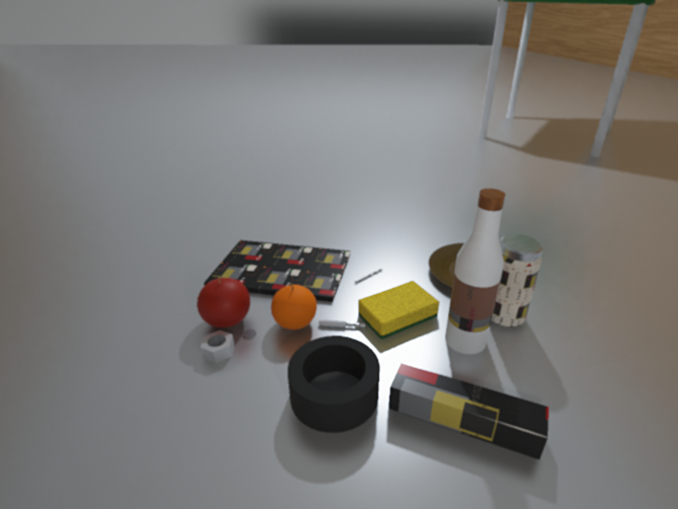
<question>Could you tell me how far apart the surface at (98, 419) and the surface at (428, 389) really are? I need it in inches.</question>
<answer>15in</answer>
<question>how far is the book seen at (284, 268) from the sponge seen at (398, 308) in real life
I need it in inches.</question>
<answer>9in</answer>
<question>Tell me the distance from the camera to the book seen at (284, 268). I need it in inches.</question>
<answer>30in</answer>
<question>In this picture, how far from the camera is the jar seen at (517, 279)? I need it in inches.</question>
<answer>23in</answer>
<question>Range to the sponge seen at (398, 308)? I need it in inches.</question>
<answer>25in</answer>
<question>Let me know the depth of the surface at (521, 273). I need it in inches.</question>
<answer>23in</answer>
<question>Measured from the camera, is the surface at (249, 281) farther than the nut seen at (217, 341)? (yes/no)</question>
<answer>yes</answer>
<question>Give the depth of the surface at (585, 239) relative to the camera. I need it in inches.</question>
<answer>34in</answer>
